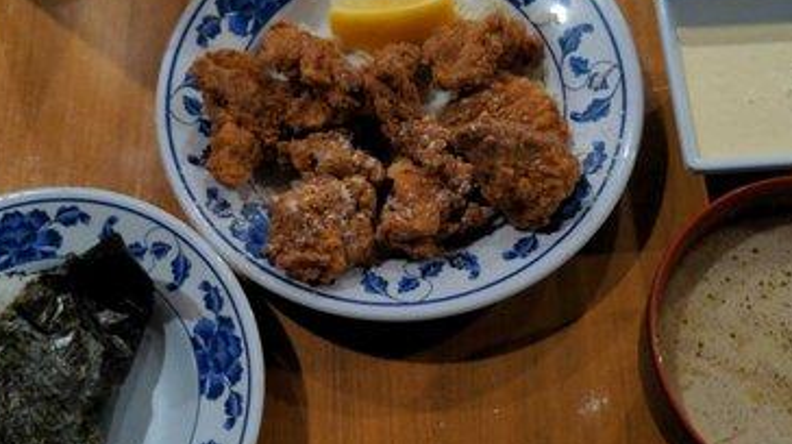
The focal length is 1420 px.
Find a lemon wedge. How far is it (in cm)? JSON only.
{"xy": [390, 16], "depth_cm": 54.8}
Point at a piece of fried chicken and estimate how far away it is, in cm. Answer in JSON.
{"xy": [514, 149], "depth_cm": 50.6}
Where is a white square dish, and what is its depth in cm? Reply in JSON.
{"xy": [784, 9], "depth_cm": 53.9}
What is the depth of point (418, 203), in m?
0.510
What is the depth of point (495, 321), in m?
0.524
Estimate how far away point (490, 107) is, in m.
0.530
